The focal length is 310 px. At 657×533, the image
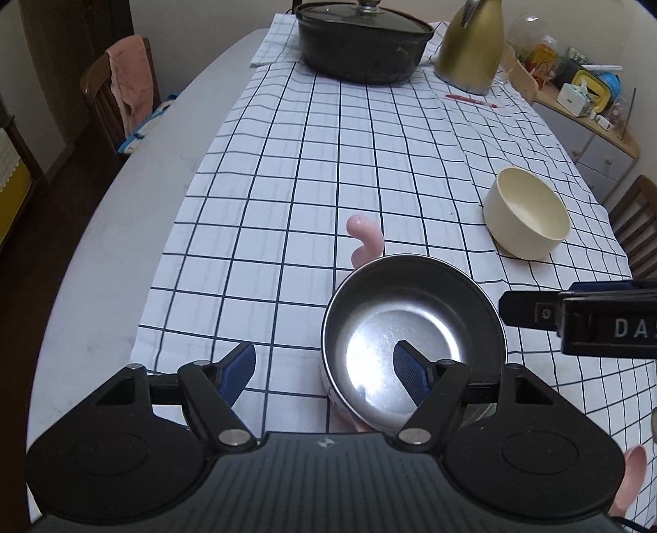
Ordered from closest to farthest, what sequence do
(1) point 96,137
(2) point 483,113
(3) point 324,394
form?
(3) point 324,394 < (2) point 483,113 < (1) point 96,137

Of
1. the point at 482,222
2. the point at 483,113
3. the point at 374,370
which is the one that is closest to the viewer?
the point at 374,370

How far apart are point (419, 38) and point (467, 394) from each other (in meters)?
0.56

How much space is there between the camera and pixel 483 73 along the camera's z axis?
50.6 cm

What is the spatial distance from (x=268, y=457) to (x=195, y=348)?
8.06 inches

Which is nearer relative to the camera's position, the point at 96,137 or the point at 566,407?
the point at 566,407

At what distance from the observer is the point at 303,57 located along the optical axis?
48.9 centimetres

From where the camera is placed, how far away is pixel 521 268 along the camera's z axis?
0.998 ft

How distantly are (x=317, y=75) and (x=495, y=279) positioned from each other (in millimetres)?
475

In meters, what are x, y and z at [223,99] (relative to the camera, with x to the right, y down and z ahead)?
(-0.168, -0.290, 0.433)

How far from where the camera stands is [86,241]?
275mm

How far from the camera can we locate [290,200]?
322 mm

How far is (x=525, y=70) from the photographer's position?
58.2cm

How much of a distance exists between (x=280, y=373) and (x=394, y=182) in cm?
25.4

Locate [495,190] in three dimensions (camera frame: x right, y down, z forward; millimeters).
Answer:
(187, -92, 291)

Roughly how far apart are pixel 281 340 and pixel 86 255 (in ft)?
0.80

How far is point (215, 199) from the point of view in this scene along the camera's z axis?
314 millimetres

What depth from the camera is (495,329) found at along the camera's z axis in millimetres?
185

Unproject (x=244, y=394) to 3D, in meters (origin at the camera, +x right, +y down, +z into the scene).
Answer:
(-0.061, 0.093, 0.218)

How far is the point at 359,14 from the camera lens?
0.42 metres

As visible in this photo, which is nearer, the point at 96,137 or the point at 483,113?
the point at 483,113

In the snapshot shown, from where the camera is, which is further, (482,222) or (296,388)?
(482,222)

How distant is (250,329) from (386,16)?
1.980 feet
